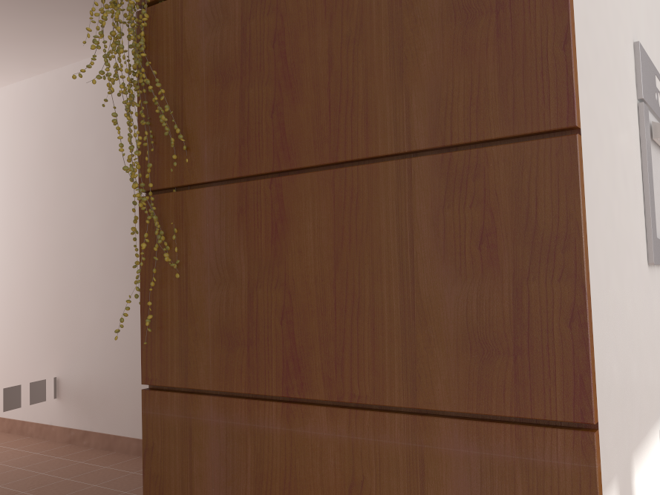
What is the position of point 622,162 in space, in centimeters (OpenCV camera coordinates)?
(51, -15, 114)

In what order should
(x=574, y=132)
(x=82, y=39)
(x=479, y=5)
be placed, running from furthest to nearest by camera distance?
(x=82, y=39) > (x=479, y=5) > (x=574, y=132)

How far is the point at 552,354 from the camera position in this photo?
90 centimetres

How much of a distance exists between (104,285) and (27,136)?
1.35 m

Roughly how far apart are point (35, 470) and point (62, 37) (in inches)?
98.5

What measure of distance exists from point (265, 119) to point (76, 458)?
342 centimetres

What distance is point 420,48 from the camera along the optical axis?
1.02 metres

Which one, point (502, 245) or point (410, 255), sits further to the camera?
point (410, 255)

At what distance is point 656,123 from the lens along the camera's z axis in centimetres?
137

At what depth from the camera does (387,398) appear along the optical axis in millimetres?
1045

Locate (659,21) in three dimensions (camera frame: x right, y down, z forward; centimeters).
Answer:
(86, -59, 168)

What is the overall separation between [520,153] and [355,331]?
386mm

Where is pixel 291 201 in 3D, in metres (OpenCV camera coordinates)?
(-0.07, -0.08, 1.16)

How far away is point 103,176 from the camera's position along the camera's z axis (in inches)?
165

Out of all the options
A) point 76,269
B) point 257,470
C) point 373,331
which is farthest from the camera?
point 76,269

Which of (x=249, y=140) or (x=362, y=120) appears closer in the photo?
(x=362, y=120)

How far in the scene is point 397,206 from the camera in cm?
104

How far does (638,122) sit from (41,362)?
426 cm

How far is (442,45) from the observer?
100cm

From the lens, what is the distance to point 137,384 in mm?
3974

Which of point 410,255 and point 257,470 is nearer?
point 410,255

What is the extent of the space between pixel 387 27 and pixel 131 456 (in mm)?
3520

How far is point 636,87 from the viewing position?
1.31m
